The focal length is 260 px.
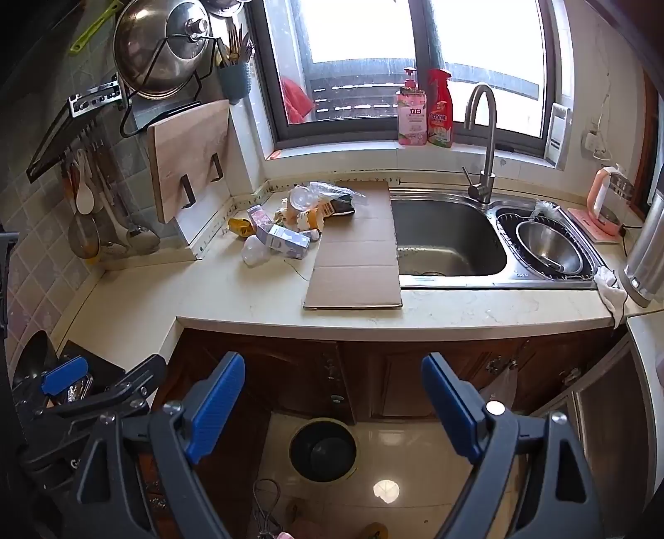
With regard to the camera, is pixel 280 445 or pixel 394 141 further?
pixel 280 445

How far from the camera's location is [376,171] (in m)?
0.74

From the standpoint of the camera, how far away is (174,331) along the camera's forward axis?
17.72 inches

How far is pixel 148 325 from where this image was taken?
45.0 cm

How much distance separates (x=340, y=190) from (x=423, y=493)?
1.08 metres

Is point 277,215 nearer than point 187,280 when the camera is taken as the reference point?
No

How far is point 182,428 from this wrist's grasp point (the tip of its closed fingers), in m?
0.08

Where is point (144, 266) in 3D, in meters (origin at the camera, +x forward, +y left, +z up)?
(0.621, 0.578, 0.055)

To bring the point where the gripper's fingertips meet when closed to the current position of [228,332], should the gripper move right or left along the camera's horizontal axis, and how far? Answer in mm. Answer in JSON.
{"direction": "left", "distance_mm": 202}

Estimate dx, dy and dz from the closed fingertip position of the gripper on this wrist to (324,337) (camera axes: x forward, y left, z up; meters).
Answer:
(0.293, 0.016, -0.053)

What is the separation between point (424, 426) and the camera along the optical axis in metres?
0.88

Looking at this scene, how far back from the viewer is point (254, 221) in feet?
1.90

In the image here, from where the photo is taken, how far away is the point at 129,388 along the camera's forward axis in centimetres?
8.8

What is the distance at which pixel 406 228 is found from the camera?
2.492ft

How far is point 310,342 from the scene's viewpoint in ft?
1.45

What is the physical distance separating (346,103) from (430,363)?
0.92 metres

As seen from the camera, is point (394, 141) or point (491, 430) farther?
point (394, 141)

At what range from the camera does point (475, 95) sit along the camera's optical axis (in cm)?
34.1

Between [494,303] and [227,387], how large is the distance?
0.43 metres

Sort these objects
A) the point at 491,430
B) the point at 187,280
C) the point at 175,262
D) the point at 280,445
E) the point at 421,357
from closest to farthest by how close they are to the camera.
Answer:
the point at 491,430, the point at 421,357, the point at 187,280, the point at 175,262, the point at 280,445

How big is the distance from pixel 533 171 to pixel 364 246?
0.70 metres

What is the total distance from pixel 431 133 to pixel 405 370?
0.71 m

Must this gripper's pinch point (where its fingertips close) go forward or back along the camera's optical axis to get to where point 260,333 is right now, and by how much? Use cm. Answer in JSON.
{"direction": "forward", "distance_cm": 31.1}

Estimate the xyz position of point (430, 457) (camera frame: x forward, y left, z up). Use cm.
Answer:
(77.7, -38.5, -68.4)

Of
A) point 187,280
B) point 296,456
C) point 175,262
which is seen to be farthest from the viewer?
point 296,456

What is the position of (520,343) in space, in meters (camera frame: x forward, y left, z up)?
(0.406, -0.385, -0.122)

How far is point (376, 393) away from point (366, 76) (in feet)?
3.29
